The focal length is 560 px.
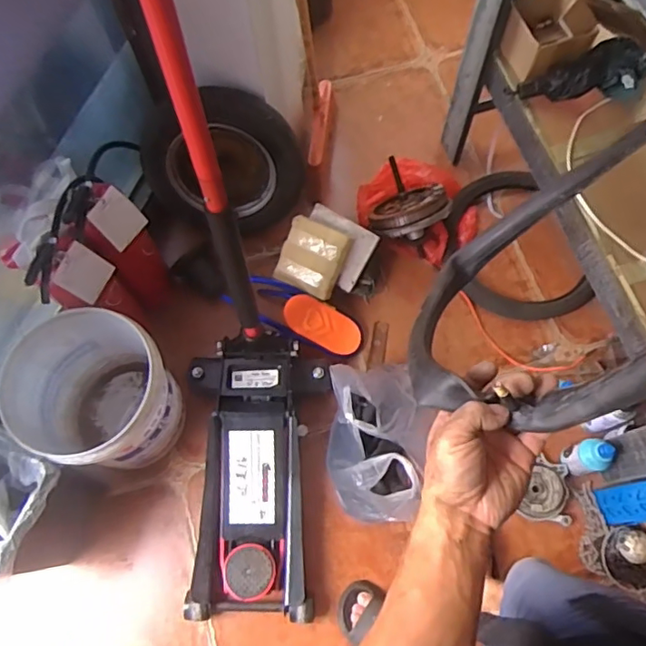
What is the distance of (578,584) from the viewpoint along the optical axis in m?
0.666

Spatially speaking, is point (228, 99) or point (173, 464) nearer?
point (228, 99)

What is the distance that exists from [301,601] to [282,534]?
0.134m

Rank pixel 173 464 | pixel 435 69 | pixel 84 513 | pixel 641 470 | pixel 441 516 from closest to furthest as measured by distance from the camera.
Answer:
pixel 441 516, pixel 641 470, pixel 84 513, pixel 173 464, pixel 435 69

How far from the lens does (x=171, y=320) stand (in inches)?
54.20

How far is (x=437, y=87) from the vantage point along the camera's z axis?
1.645m

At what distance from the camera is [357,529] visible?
127.0 cm

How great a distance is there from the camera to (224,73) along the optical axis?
1.156 meters

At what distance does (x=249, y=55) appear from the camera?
1.169m

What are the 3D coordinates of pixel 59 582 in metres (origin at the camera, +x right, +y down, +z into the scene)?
(-0.697, 0.688, 1.481)

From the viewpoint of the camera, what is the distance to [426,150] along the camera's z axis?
1585mm

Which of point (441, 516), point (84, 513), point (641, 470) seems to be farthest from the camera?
point (84, 513)

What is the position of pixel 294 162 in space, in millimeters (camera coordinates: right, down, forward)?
(-66, -371, 1298)

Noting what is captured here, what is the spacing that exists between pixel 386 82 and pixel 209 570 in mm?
1387

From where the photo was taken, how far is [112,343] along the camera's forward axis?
134.6 centimetres

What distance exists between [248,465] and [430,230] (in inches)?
29.45

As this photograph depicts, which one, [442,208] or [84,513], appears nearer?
[84,513]

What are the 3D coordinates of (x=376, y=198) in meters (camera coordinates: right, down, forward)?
(0.134, -0.315, 1.413)

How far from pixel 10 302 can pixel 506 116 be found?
1.213 m

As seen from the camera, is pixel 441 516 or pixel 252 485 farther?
pixel 252 485

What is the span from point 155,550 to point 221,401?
38.6 cm

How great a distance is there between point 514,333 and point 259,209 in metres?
0.714

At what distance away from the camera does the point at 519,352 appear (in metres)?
1.371
